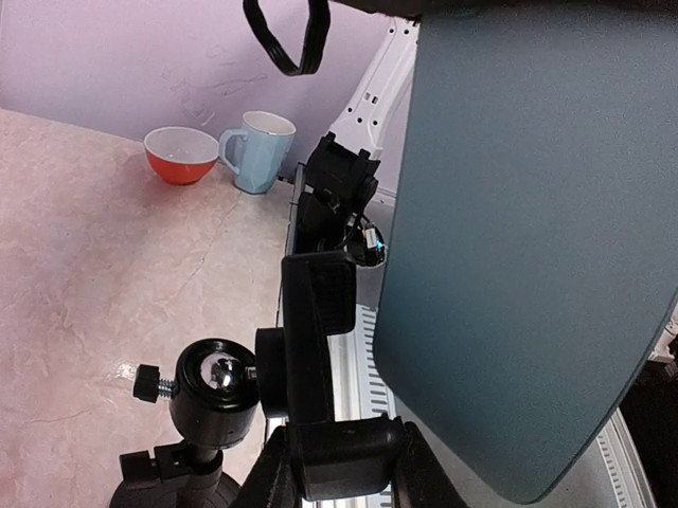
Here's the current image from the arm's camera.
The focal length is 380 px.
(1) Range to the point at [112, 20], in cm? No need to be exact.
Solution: 49 centimetres
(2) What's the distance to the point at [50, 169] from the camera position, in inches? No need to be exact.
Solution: 17 inches
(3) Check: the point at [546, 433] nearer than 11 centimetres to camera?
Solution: yep
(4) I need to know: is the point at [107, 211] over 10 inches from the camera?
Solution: yep
